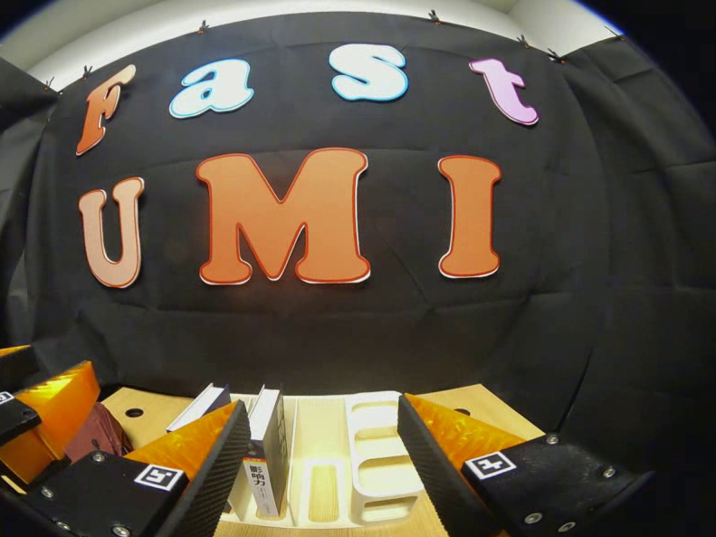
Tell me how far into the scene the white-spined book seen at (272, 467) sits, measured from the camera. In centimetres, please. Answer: 27.4
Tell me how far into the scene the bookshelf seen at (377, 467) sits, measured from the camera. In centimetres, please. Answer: 29.6
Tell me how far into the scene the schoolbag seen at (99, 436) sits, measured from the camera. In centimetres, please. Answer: 28.1
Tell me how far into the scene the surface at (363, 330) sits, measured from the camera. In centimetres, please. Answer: 62.4
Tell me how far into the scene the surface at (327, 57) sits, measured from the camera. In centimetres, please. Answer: 54.7
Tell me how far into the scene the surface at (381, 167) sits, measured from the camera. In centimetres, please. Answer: 55.6
